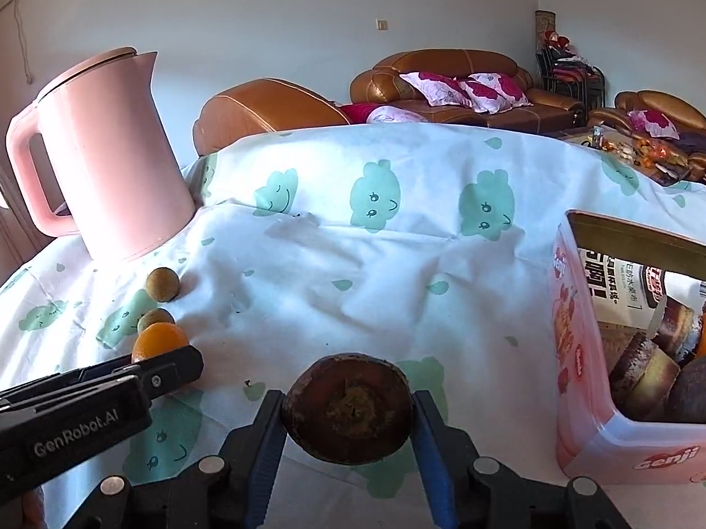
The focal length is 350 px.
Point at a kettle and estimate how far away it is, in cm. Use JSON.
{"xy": [125, 192], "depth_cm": 27.0}
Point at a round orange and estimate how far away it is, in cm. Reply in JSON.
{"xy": [159, 338], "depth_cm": 16.5}
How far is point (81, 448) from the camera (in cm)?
7.1
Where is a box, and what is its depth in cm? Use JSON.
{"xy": [604, 447], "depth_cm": 8.9}
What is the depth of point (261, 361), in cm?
18.2
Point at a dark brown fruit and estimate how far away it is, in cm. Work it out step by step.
Pixel: (346, 411)
Endpoints: (281, 409), (412, 409)
Apparent span = 412 - 281 = 131 px
True span ~ 4.1 cm
Depth = focal length * true span / apparent span = 350 * 4.1 / 131 = 11.0 cm
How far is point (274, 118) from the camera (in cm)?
100.0
